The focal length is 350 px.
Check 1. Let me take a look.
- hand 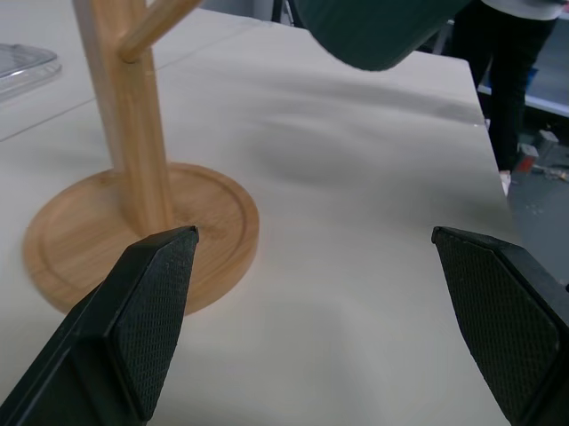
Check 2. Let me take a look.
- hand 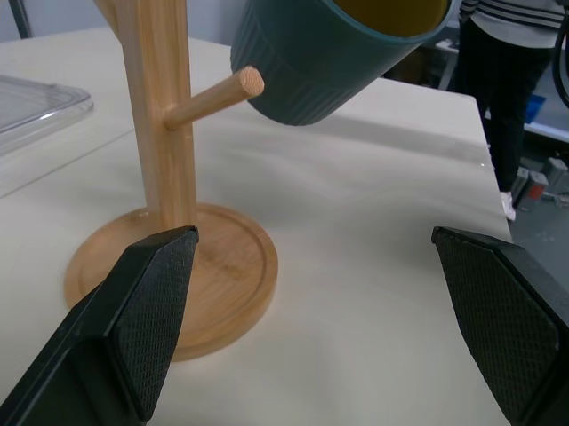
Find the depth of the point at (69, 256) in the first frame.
The point at (69, 256) in the first frame lies at roughly 17.7 cm from the camera.

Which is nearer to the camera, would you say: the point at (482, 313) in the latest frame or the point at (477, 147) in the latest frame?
The nearer to the camera, of the point at (482, 313) in the latest frame and the point at (477, 147) in the latest frame, is the point at (482, 313) in the latest frame.

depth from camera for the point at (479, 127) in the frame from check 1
The depth of the point at (479, 127) in the frame from check 1 is 40.1 cm.

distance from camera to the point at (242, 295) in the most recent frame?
The image puts the point at (242, 295) in the most recent frame at a depth of 19.5 cm.

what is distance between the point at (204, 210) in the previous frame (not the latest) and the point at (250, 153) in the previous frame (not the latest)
From the point at (204, 210) in the previous frame (not the latest) to the point at (250, 153) in the previous frame (not the latest) it is 10.6 cm.

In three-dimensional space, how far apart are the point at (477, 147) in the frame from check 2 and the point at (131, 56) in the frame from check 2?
The point at (131, 56) in the frame from check 2 lies at a distance from the point at (477, 147) in the frame from check 2 of about 44.6 cm.

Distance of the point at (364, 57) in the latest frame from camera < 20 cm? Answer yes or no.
Yes

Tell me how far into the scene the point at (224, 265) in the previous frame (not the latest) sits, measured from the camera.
Measured from the camera, the point at (224, 265) in the previous frame (not the latest) is 17.4 cm away.

